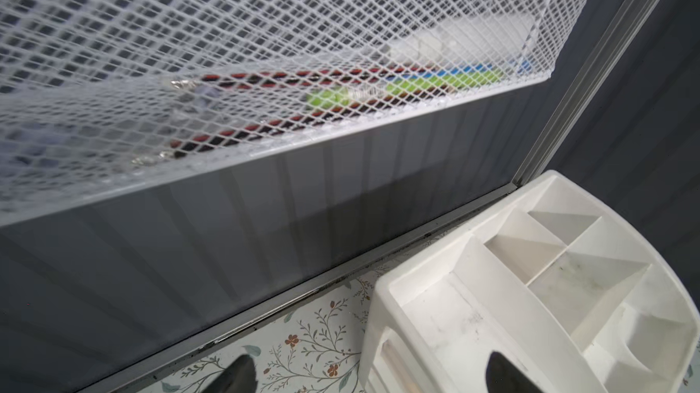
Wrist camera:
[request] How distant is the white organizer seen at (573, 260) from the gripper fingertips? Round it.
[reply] 11 in
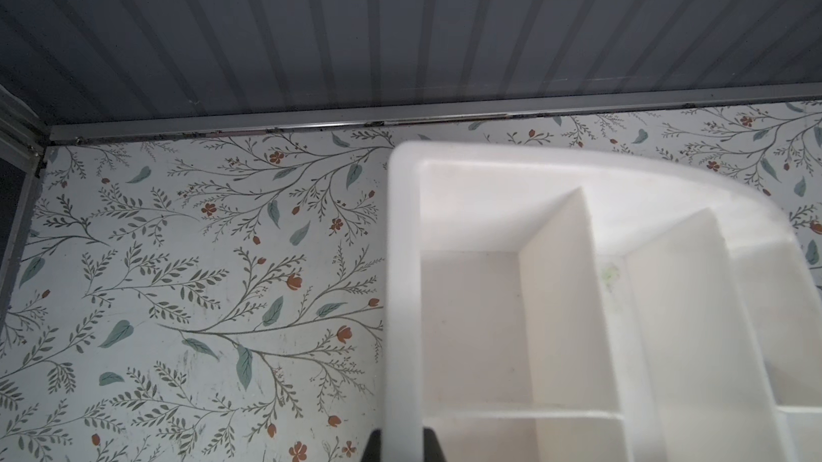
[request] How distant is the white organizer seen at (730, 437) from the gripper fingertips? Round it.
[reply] 6 in
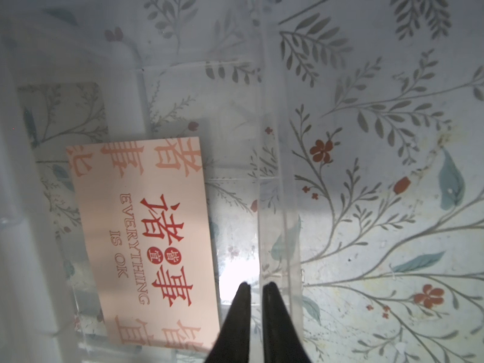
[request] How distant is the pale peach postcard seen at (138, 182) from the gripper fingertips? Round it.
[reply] 4 in
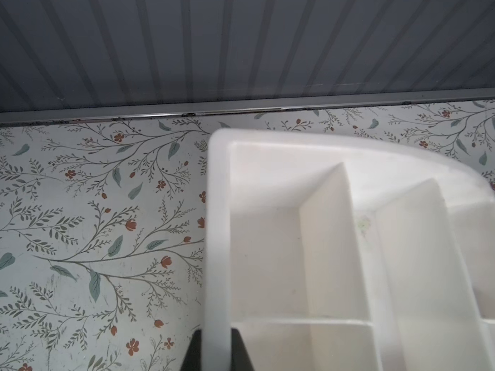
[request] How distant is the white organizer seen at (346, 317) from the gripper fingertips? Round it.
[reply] 3 in
